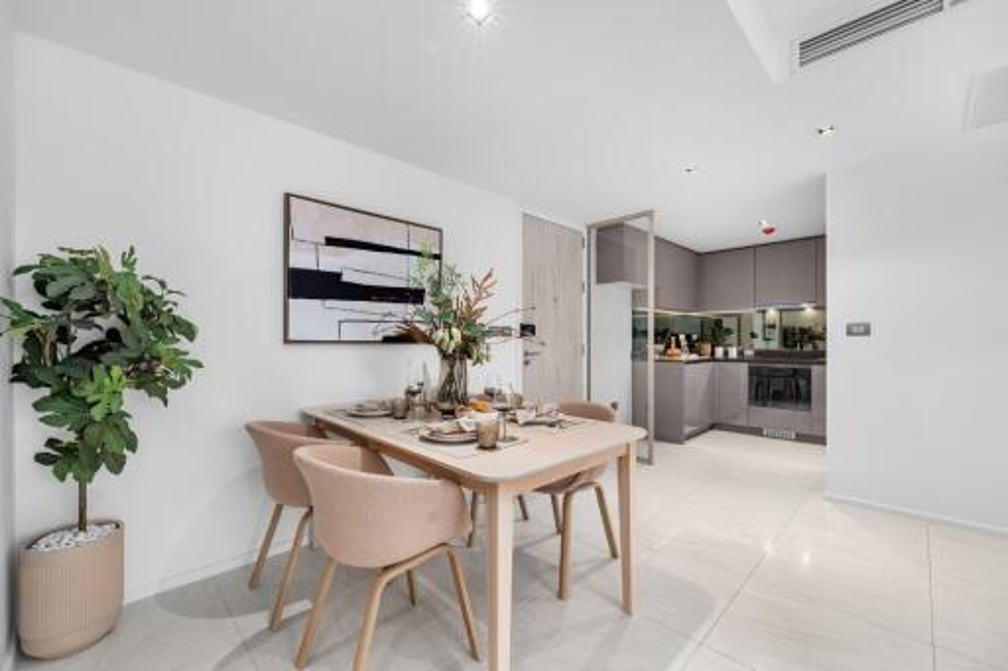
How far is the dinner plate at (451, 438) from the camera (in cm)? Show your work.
Endpoints: (419, 437), (477, 438)
Real size ≈ 22.7 cm
Size in pixels = √((477 − 419)² + (438 − 437)²) = 58 px
Focal length ≈ 430 px
Depth = focal length × real size ÷ size in pixels = 430 × 22.7 ÷ 58 = 168.3 cm
